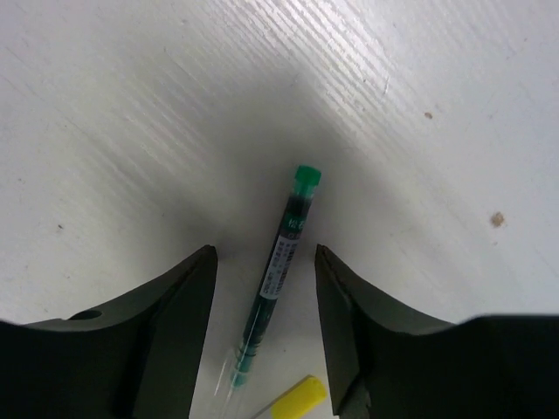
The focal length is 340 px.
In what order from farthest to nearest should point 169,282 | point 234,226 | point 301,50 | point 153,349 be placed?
point 234,226, point 301,50, point 169,282, point 153,349

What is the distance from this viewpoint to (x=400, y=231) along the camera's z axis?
0.146 metres

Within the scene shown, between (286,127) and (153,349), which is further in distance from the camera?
(286,127)

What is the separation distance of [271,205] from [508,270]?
11.1 centimetres

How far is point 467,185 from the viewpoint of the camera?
0.454 feet

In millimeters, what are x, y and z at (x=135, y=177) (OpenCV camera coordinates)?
(-59, -15, 139)

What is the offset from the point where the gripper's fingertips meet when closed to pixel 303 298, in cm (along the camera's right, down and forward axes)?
(1.7, 2.2, 0.9)

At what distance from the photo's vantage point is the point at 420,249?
14.9 cm

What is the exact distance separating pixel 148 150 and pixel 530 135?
0.149m

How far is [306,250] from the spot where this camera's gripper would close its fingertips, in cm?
1.8

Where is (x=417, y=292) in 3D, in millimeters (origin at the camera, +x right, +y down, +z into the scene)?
(64, 36, 157)

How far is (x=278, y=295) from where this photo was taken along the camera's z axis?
151mm

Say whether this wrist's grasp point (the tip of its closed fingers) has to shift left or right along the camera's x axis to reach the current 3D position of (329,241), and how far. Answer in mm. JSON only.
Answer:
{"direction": "right", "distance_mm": 28}

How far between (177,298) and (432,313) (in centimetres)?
12.5

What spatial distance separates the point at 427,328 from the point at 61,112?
145 mm

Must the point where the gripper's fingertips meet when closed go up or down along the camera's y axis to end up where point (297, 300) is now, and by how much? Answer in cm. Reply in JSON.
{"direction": "down", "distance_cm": 2.3}

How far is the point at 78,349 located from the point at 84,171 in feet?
0.360

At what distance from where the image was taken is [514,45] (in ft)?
0.393

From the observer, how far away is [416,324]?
0.068 m

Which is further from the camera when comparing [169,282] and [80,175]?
[80,175]

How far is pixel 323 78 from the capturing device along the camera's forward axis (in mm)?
124

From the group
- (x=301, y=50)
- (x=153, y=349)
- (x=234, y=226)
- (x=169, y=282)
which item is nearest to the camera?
(x=153, y=349)

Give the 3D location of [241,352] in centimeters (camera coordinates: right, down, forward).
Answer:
(-1.8, 6.6, 16.4)

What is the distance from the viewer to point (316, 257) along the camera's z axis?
145mm

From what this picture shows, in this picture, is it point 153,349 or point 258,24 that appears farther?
point 258,24

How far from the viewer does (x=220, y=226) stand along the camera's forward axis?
0.146m

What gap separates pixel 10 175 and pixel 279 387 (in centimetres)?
15.8
